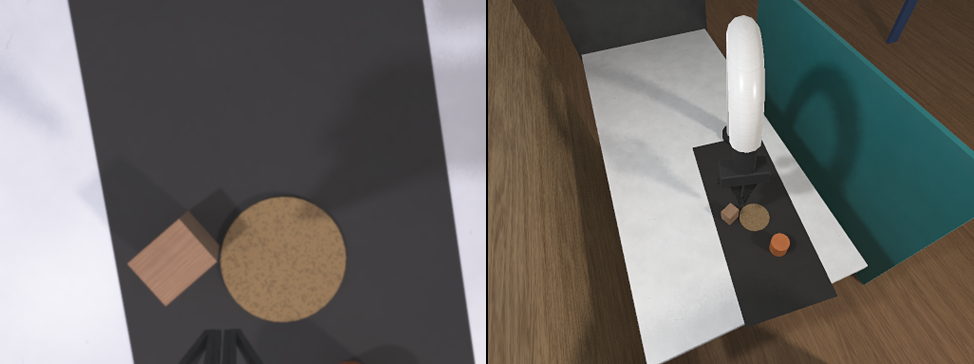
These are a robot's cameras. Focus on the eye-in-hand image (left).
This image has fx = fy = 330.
Query: Depth reading at the block at (176, 258), in cm?
Result: About 18.4 cm from the camera.
Query: Depth reading at the coaster at (282, 259), in cm?
Result: About 22.3 cm from the camera.
Query: Depth reading at the surface at (180, 139), in cm?
Result: About 22.2 cm from the camera.
Query: Depth reading at the surface at (408, 338), in cm?
Result: About 23.3 cm from the camera.
Query: Depth reading at the surface at (473, 53), in cm?
Result: About 23.0 cm from the camera.
